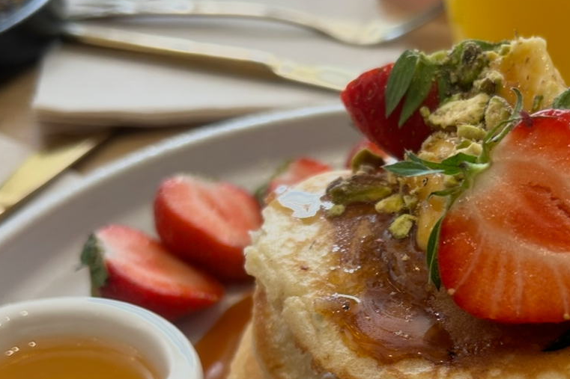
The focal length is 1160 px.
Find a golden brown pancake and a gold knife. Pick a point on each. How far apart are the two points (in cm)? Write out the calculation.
Golden brown pancake: pixel (503, 359), depth ≈ 23.3 cm
Gold knife: pixel (211, 54), depth ≈ 43.3 cm
Gap in the image plane ≈ 14.8 cm
Depth gap = 43.3 − 23.3 = 20.0 cm
Distance = √(gap in the image plane² + depth gap²) = √(14.8² + 20.0²) = 24.9 cm
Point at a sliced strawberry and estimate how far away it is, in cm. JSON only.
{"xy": [559, 229], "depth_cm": 22.1}
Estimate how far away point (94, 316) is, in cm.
27.9
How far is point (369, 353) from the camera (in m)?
0.238
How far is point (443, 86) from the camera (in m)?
0.264
